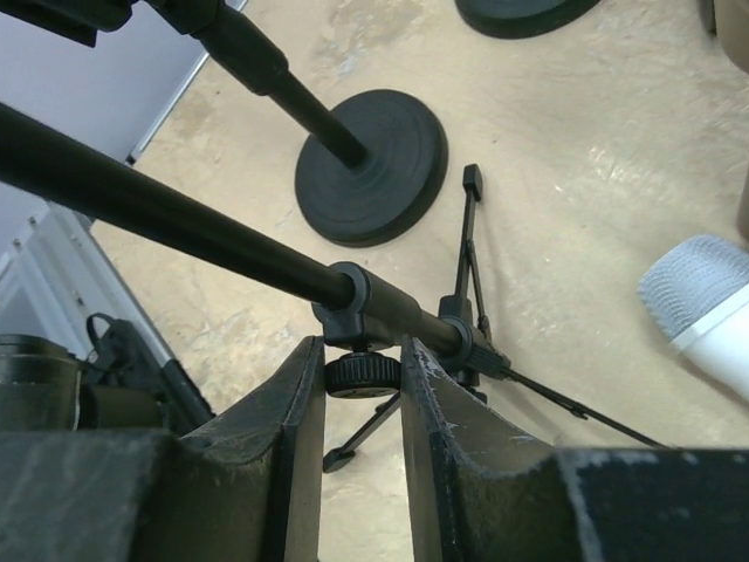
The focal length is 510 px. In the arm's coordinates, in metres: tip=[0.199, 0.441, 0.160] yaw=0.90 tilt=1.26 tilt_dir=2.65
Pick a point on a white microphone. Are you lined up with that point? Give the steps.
White microphone: pixel (733, 319)
Going straight down, the gripper lands at: (493, 432)
Offset right in the image ≈ 0.109 m
Offset up in the image ≈ 0.030 m
Image right, in the arm's axes = (cos(yaw), sin(yaw)) = (cos(0.90), sin(0.90)) = (0.622, 0.783)
Image up, in the arm's axes = (-sin(yaw), cos(yaw)) = (-0.783, 0.622)
Move = offset right · image right + offset up · image up = 0.109 · (0.622, 0.783) + 0.030 · (-0.783, 0.622) = (0.044, 0.104) m
New position = tip + move = (0.199, 0.441) + (0.044, 0.104) = (0.243, 0.545) m
Length of the move = √(0.044² + 0.104²) = 0.113 m
Lined up (within 0.02 m)? 0.113 ≥ 0.02, so no
